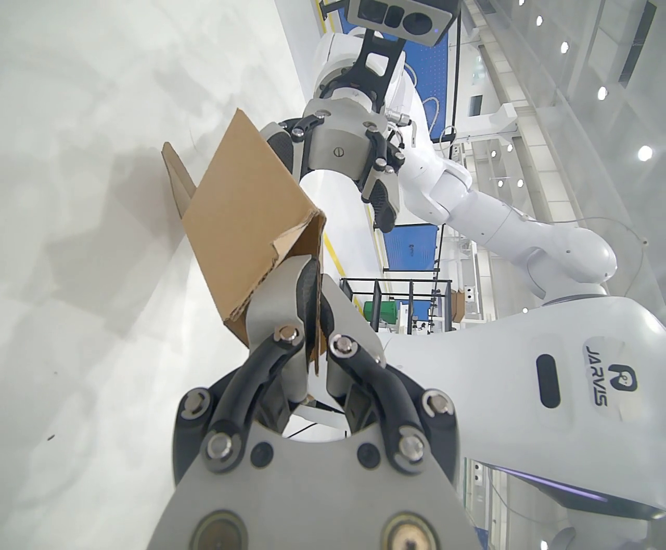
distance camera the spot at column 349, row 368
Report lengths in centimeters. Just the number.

8.0

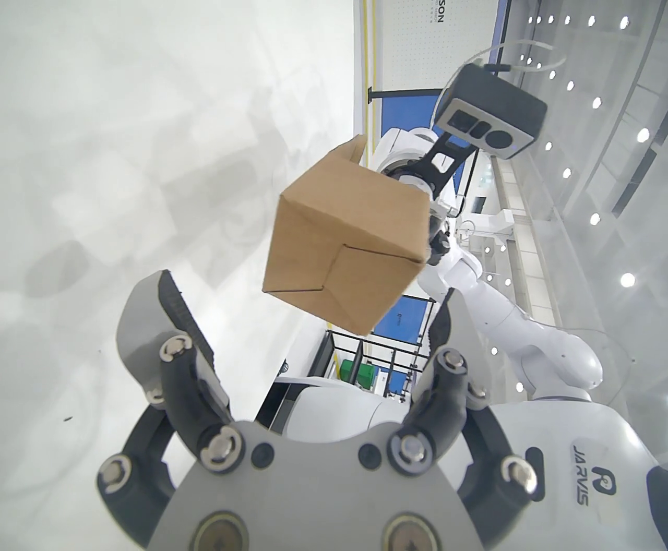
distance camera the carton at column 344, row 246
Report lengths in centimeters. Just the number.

13.6

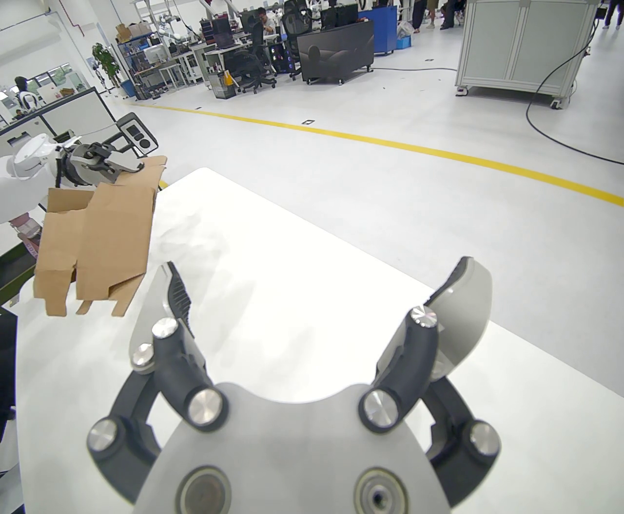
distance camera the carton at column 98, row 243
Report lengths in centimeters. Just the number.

28.2

